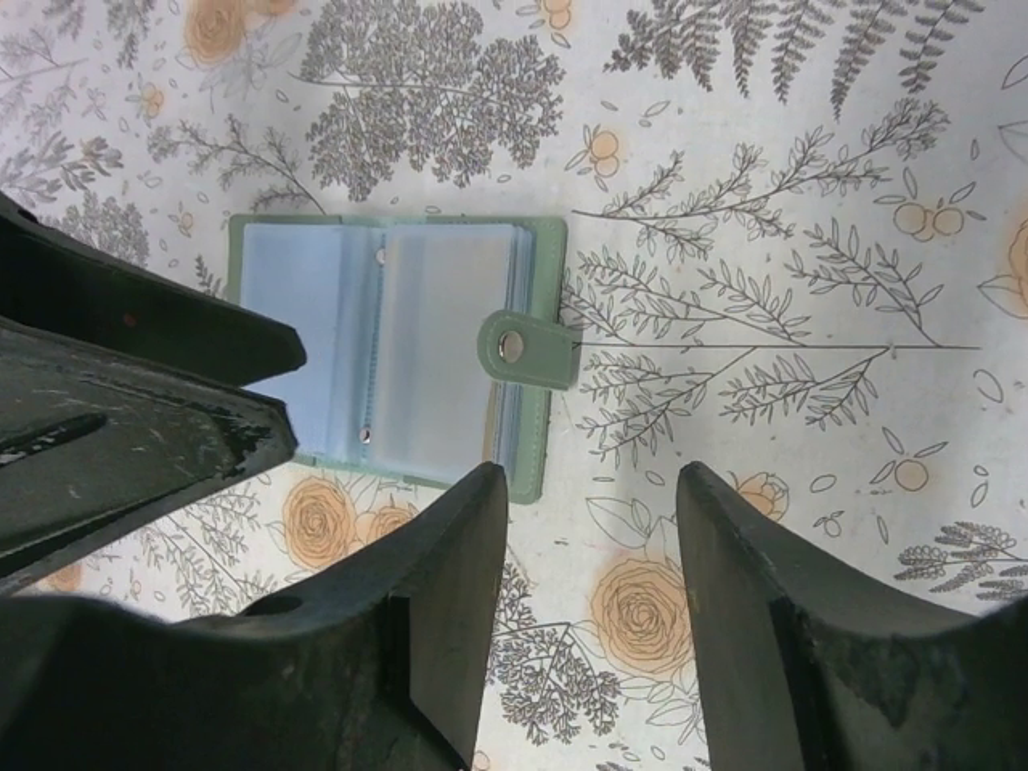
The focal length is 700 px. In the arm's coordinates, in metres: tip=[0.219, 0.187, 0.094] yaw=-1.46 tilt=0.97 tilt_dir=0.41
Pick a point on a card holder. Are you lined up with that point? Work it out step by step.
Card holder: at (405, 296)
Where the gripper would land if lowered vertically: (699, 457)
Offset right in the image ≈ -0.109 m
Offset up in the image ≈ 0.059 m
Image right, in the arm's axes = (cos(yaw), sin(yaw)) = (cos(-1.46), sin(-1.46)) = (0.111, -0.994)
Image up, in the arm's axes = (-sin(yaw), cos(yaw)) = (0.994, 0.111)
Move = offset right * image right + offset up * image up = -0.109 * (0.111, -0.994) + 0.059 * (0.994, 0.111) = (0.047, 0.115) m
Goal = tip + move = (0.219, 0.187) + (0.047, 0.115) = (0.266, 0.302) m
Length of the move = sqrt(0.047^2 + 0.115^2) = 0.124 m
Lined up (within 0.02 m)? 0.124 >= 0.02, so no
